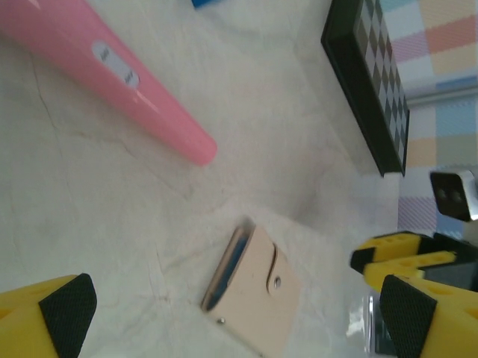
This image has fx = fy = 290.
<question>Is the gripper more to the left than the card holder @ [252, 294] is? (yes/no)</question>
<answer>yes</answer>
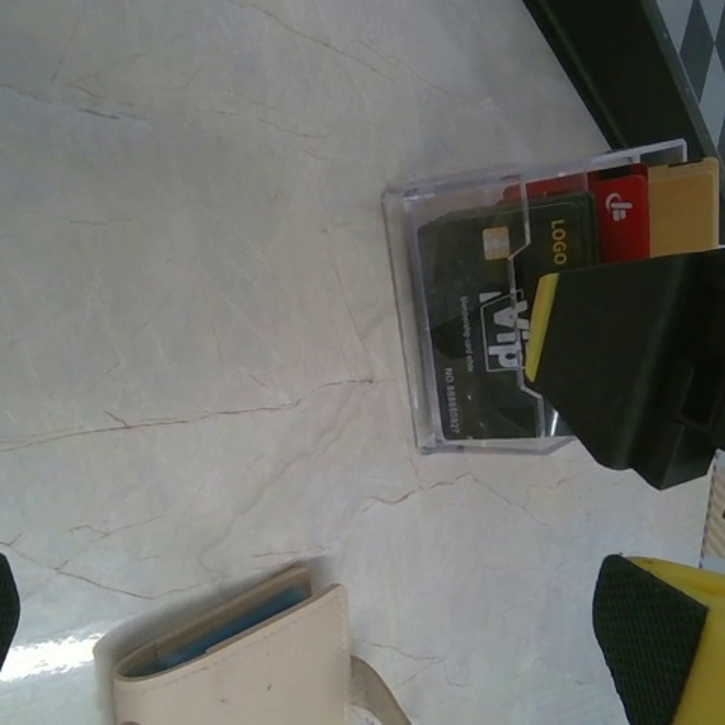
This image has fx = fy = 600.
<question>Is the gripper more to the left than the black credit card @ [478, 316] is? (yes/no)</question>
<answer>yes</answer>
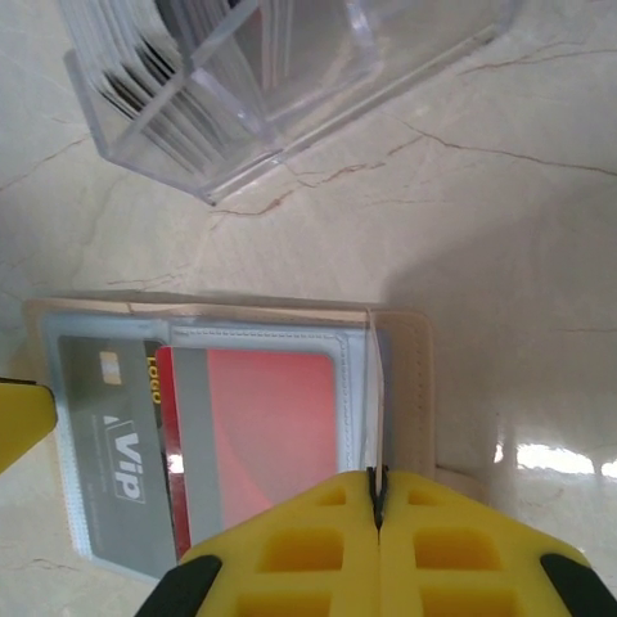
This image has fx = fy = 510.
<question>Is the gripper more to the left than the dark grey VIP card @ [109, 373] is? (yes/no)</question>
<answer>no</answer>
